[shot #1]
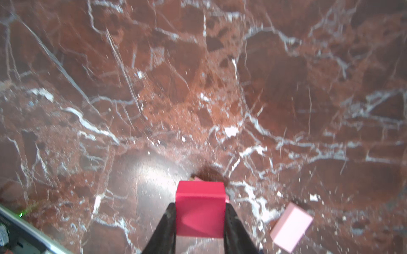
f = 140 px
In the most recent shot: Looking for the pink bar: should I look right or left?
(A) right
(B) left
A
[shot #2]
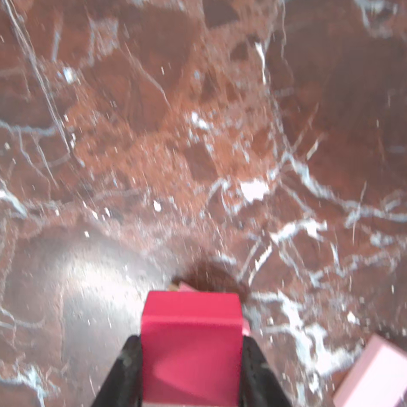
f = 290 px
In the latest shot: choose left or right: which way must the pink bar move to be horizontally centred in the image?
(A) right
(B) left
B
